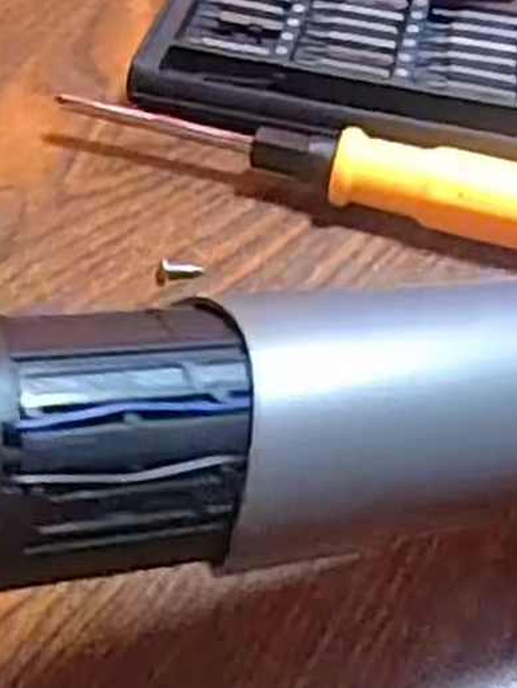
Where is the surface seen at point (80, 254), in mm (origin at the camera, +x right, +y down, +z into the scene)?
(-46, -24, 270)

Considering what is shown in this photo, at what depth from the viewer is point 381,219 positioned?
0.276 metres

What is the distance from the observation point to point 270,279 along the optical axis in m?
0.269

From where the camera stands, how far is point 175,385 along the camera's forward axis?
13.6cm

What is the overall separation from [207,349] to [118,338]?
12 mm

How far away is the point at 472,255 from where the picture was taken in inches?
10.75

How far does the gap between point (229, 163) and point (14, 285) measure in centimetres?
6.9

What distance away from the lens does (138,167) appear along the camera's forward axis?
0.286m

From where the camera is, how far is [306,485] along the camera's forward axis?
147mm

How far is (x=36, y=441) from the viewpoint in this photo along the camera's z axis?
0.415 ft

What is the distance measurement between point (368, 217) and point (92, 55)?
0.105 metres

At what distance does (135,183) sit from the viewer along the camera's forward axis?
0.283 m

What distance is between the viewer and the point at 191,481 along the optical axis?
135mm

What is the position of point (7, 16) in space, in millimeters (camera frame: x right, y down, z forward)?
(-81, -106, 326)

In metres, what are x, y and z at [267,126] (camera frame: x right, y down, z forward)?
(0.002, -0.059, 0.277)
